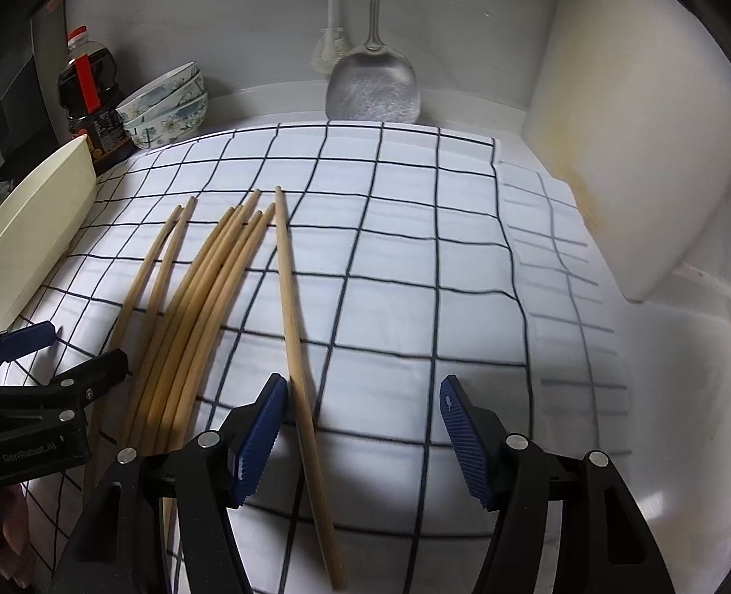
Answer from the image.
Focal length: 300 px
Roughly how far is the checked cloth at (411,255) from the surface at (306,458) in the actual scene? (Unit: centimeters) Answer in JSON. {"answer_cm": 11.8}
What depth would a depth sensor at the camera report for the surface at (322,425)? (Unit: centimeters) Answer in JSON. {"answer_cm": 11.2}
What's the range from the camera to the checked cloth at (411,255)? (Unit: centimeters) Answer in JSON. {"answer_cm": 16.6}
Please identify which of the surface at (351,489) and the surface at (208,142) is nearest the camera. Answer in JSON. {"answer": "surface at (351,489)"}
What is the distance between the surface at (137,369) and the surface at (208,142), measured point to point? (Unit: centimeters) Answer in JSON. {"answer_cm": 22.6}
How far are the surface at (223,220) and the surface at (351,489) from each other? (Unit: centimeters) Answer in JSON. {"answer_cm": 18.0}
